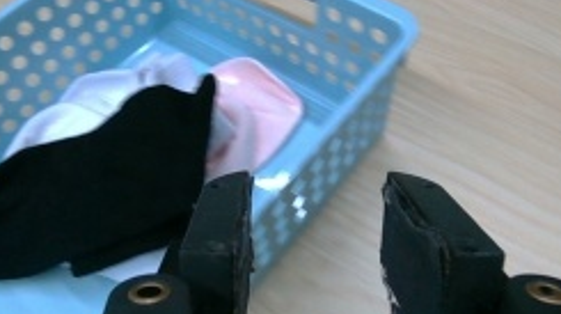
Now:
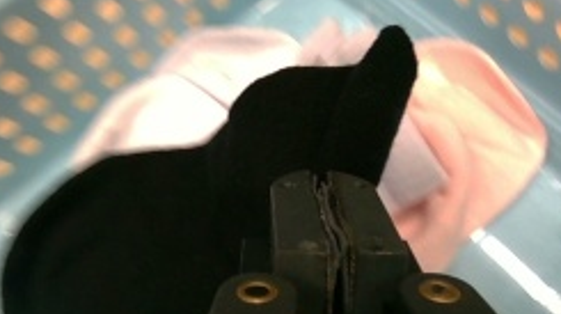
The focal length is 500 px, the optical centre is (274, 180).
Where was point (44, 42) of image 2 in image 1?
out of view
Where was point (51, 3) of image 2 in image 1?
out of view
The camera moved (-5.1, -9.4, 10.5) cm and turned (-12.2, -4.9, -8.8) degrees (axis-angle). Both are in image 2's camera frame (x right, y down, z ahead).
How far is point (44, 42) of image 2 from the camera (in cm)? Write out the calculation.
In image 1: out of view, so can't triangulate
Depth by eye ~ 18.0 cm
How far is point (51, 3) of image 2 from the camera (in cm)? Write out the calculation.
In image 1: out of view, so can't triangulate
Depth by eye ~ 17.2 cm
